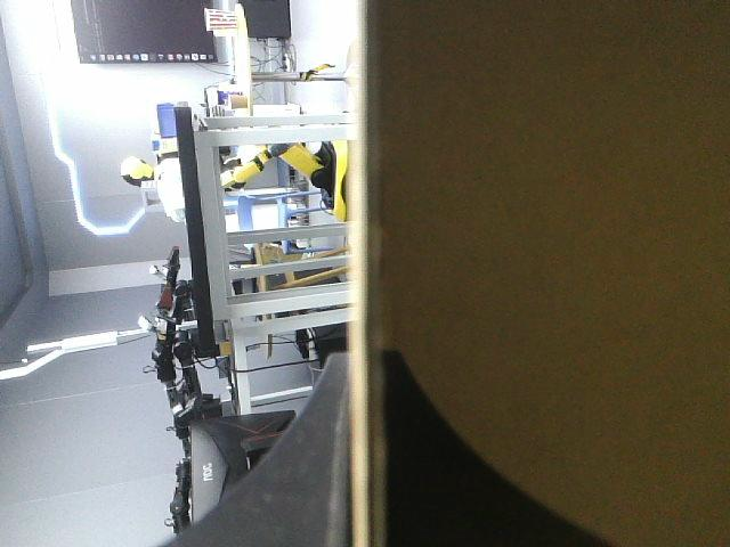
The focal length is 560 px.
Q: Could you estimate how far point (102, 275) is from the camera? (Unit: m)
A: around 4.782 meters
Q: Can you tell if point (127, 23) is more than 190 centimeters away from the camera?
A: yes
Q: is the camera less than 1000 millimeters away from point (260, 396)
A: no
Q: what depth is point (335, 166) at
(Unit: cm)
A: around 290.1 centimeters
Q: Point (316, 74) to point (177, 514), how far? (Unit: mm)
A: around 2270 millimeters
